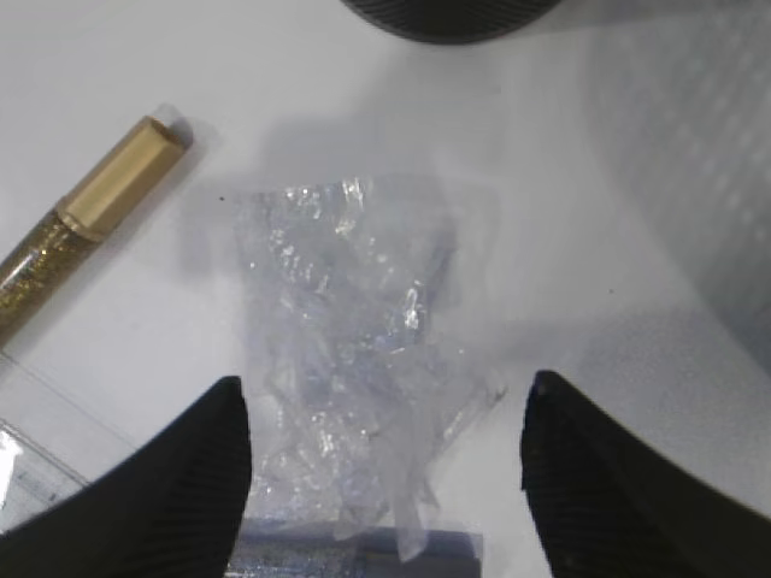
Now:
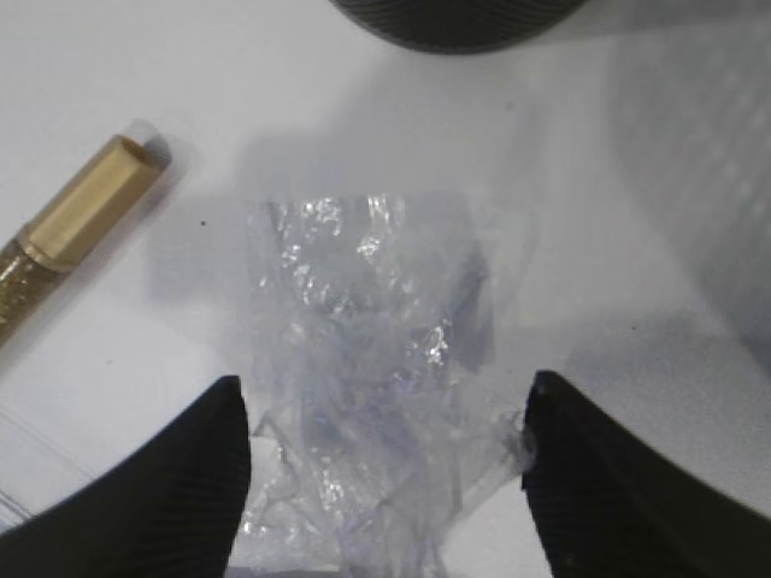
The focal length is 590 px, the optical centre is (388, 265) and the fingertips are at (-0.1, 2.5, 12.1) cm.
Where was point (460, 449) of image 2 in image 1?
[438, 395]
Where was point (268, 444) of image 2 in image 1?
[268, 401]
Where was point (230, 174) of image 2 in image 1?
[249, 155]
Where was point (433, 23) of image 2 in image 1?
[428, 13]
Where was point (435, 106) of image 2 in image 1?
[424, 94]
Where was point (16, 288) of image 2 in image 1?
[54, 255]
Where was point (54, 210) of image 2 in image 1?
[90, 183]
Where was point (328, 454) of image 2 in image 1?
[322, 408]
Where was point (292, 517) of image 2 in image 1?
[294, 470]
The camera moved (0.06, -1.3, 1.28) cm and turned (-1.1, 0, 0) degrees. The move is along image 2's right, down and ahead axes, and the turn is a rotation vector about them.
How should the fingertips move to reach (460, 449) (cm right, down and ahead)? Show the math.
Same point in image 1: (438, 395)
Lens distortion: small
Corrected for the turn = (438, 395) rotated by (1.1, 0, 0) degrees = (438, 383)
Parallax in y = 383 - 449 = -66 px
Pixels from centre = 383 - 265 = 118 px
Depth = (focal length · move down - pixels from centre · move ahead) / parallax = (590 · (-1.3) - 118 · 1.28) / (-66) = (-767 - 151.04) / (-66) = -918.04 / (-66) = 13.9 cm
Right of the camera = (x - centre x) · depth / focal length = (460 - 388) · 13.9 / 590 = 1.7 cm
Down from the camera = (y - centre y) · depth / focal length = (449 - 265) · 13.9 / 590 = 4.3 cm
From the fingertips = (right, down, depth) - fingertips = (1.7, 4.3, 13.9) - (-0.1, 2.5, 12.1) = (1.8, 1.8, 1.8) cm
Would closing now pinch that exact spot? no
